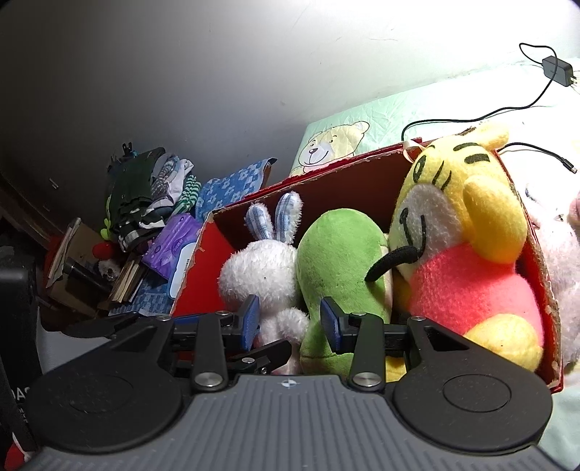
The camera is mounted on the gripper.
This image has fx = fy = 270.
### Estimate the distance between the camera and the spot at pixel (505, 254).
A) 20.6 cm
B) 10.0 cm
B

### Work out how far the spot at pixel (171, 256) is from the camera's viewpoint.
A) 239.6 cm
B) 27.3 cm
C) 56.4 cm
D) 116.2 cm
C

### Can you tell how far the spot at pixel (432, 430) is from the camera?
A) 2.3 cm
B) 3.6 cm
B

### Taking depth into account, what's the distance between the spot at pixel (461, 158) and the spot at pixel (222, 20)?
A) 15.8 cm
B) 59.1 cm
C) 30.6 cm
B

